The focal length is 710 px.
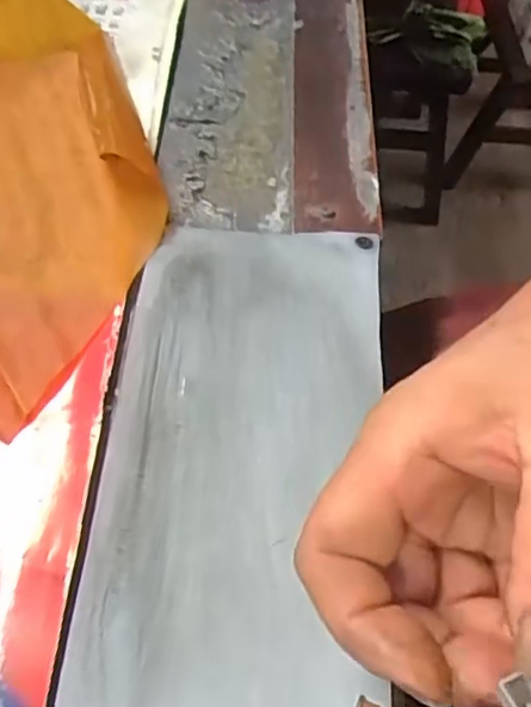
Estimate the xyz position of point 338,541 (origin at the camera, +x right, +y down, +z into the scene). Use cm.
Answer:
(1.8, 4.6, 17.6)

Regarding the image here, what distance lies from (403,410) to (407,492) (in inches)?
0.80

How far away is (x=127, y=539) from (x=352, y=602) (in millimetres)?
81

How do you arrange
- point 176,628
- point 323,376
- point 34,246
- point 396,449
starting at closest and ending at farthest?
point 396,449 → point 176,628 → point 323,376 → point 34,246

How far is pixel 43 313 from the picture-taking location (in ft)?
0.873

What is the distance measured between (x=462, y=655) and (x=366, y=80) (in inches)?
10.60

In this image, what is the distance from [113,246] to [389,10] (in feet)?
3.529

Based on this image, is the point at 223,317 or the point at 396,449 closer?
the point at 396,449

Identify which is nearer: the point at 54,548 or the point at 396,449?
the point at 396,449

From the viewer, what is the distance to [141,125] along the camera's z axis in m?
0.310

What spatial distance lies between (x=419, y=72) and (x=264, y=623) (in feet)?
2.818

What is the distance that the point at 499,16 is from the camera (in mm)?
1097

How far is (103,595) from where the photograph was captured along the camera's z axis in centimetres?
21.3

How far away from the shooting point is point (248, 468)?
0.770 feet

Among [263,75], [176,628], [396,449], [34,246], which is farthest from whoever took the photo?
[263,75]

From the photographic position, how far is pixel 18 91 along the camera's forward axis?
330 mm

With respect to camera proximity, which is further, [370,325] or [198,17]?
[198,17]

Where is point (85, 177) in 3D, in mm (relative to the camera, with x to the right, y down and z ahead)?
(-77, -75, 298)

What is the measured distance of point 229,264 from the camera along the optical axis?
27.6 cm

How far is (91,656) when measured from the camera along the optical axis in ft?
0.672

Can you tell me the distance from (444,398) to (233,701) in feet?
0.340

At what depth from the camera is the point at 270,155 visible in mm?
319

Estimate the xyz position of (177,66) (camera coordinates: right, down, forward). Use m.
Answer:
(-0.044, -0.143, 0.345)
